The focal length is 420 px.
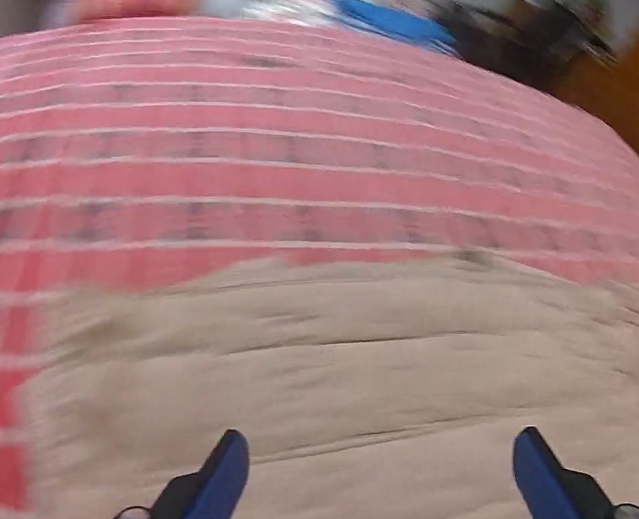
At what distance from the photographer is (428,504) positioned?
211mm

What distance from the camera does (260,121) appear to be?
1.399ft

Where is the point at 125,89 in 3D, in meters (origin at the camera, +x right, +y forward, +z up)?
(-0.237, 0.429, 0.210)

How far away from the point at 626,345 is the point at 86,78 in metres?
0.710

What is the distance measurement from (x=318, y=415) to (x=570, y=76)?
97.97 inches

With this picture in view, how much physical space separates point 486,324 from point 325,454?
0.170 meters

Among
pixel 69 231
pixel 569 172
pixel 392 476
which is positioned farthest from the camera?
pixel 569 172

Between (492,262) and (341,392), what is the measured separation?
0.199 meters

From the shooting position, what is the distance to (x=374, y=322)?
11.28 inches

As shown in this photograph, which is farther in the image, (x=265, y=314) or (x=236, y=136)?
(x=236, y=136)

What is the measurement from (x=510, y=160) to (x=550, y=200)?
79 millimetres

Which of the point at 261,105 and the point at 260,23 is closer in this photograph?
the point at 261,105

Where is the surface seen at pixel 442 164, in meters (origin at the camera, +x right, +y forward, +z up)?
(0.136, 0.450, 0.111)

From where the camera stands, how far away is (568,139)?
0.638m

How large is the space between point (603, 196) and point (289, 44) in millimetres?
543

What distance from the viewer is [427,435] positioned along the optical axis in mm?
241

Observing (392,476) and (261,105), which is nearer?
(392,476)

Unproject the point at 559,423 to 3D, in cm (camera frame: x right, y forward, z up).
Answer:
(18.6, 26.3, -12.4)

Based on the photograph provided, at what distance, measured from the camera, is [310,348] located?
0.867 ft

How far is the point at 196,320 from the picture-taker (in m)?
0.259

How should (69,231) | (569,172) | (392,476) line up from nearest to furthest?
(392,476) → (69,231) → (569,172)

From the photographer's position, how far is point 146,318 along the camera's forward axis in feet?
0.827

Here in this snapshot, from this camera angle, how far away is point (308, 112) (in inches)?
17.96
